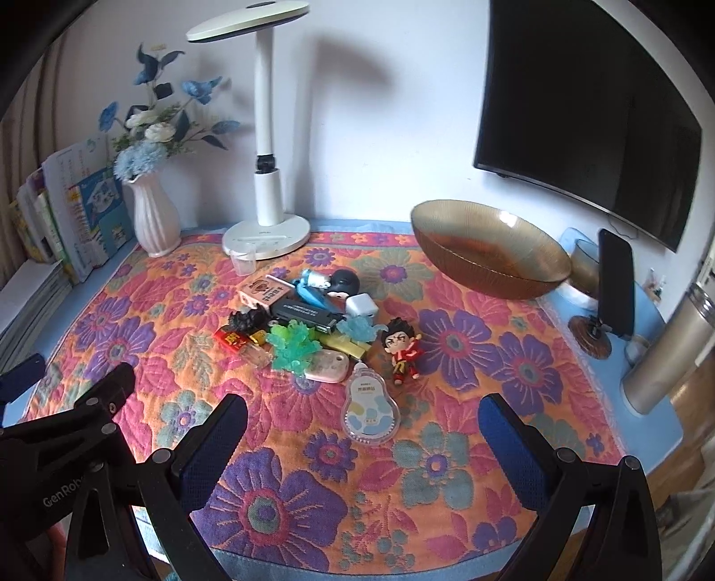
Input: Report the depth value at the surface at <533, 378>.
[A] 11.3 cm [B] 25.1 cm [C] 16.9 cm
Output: B
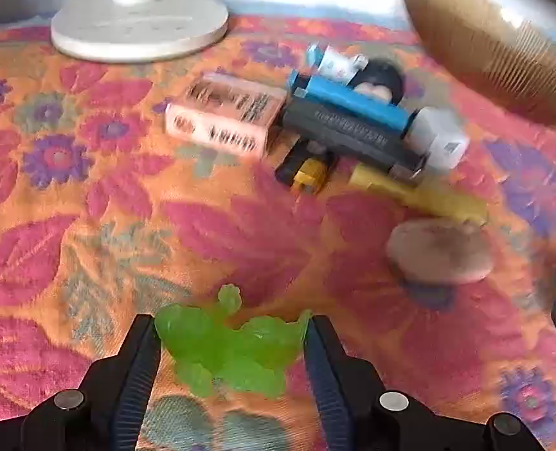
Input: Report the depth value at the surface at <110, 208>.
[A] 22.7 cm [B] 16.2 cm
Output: B
